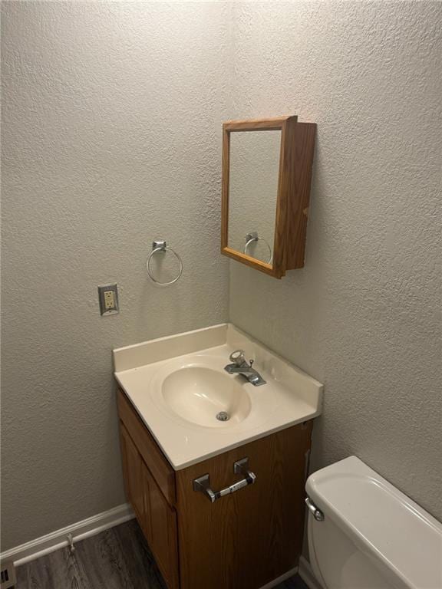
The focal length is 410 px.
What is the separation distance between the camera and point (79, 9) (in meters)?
1.25

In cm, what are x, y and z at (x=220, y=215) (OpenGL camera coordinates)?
(0, 32, -167)

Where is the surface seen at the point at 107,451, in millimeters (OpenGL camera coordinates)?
(-483, -665, -1751)

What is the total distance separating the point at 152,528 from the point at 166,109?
152 cm

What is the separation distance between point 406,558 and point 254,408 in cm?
60

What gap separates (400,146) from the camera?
0.98m

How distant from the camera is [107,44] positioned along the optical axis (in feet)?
4.31

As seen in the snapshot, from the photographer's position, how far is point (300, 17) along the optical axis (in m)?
1.20

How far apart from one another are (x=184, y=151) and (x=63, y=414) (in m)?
1.11

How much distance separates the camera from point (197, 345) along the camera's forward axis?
1.80 metres

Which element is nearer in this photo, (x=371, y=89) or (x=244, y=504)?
(x=371, y=89)

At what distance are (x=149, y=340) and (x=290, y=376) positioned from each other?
59 centimetres

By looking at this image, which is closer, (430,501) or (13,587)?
(430,501)

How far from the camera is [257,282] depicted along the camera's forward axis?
1.60 meters

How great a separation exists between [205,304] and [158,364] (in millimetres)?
317

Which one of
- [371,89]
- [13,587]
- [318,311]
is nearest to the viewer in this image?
[371,89]

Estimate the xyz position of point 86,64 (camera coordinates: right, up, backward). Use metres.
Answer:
(-0.42, 0.72, -1.30)

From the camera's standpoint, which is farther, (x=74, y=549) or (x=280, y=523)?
(x=74, y=549)

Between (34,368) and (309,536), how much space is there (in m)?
1.08

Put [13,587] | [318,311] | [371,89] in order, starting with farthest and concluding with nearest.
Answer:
[13,587] > [318,311] > [371,89]

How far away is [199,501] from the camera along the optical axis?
1245mm

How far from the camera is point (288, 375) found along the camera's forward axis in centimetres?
149

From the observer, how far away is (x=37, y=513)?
168 centimetres
